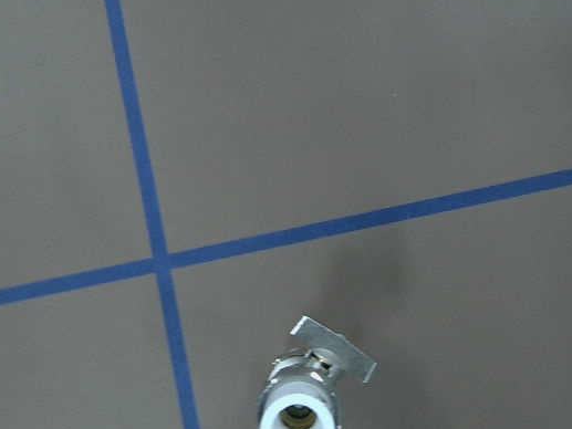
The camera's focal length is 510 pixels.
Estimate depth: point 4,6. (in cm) I'd say 34.0 cm.
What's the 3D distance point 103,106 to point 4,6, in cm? Roughly 9.7 cm.
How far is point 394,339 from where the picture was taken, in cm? Depth: 32.8 cm.
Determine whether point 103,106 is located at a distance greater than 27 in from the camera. No
